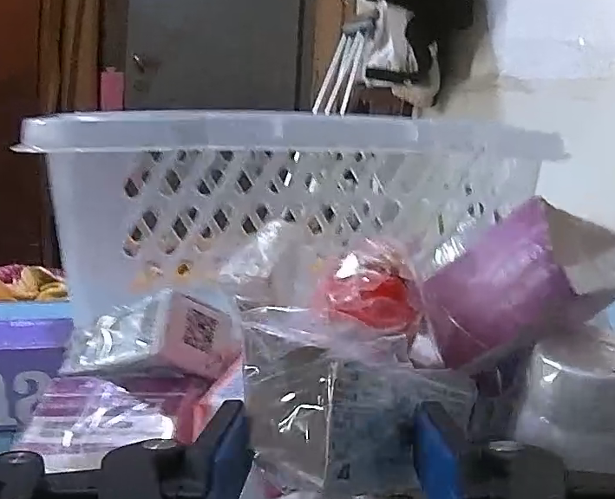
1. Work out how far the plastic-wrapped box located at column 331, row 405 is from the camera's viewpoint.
approximately 0.138m
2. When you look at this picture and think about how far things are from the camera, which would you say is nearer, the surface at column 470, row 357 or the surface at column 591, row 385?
the surface at column 591, row 385
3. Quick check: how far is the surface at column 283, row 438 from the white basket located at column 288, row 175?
approximately 0.171m
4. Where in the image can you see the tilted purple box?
column 505, row 288
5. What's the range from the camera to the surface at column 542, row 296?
approximately 0.168m
